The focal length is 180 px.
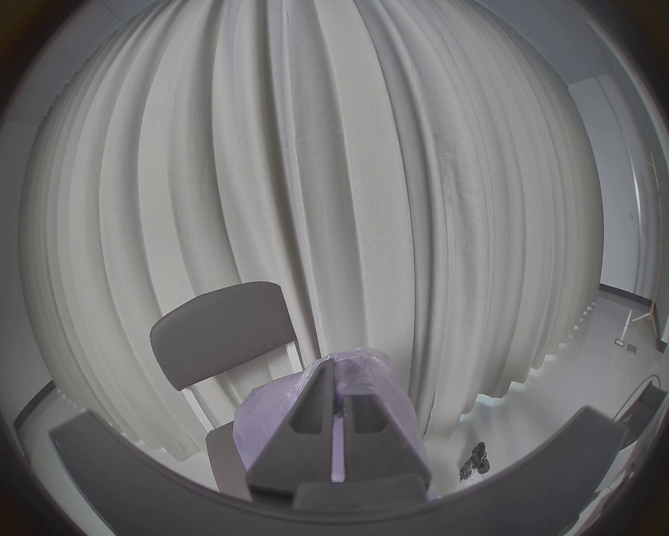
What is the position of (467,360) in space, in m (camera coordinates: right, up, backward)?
(0.400, -0.274, -0.428)

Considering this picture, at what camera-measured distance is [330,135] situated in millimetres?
358

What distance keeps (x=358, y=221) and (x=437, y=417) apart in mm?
751

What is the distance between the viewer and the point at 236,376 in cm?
49.9

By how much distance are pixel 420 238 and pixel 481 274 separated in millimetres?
185

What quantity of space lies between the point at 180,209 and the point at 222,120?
0.963 ft

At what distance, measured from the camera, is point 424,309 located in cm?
44.3

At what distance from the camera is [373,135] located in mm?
359

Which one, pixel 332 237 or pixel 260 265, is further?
pixel 260 265

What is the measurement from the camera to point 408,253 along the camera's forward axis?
0.391 meters

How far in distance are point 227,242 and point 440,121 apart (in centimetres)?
65.8

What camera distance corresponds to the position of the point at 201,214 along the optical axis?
16.26 inches

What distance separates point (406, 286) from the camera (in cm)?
41.0

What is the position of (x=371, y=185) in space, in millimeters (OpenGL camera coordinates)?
(89, 196, -397)

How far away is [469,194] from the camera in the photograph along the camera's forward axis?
0.348 meters

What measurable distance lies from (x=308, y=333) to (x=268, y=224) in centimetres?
29.9

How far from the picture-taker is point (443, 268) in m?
0.388

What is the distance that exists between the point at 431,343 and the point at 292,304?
393 millimetres

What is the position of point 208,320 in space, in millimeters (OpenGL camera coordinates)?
(-309, -128, -385)

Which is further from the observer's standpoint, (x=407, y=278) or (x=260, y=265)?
(x=260, y=265)

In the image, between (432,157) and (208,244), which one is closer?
(432,157)
